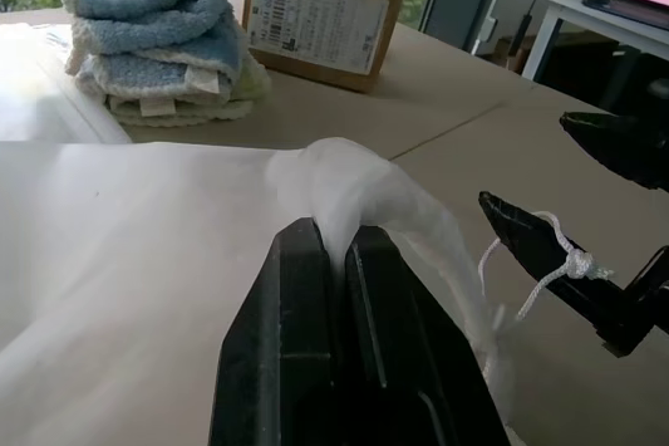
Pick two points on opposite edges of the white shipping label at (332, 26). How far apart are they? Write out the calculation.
Real size ≈ 12.1 cm
Opposite edges: (250, 6), (378, 38)
Size in the image = √((378 − 250)² + (38 − 6)²) = 132 px
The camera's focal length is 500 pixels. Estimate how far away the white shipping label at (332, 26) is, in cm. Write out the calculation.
Depth = focal length × real size / size in the image = 500 × 12.1 / 132 = 45.8 cm
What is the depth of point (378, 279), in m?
0.070
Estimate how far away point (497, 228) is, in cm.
21.3
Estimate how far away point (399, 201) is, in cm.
9.6
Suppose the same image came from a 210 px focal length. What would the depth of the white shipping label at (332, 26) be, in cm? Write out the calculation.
Depth = focal length × real size / size in the image = 210 × 12.1 / 132 = 19.2 cm
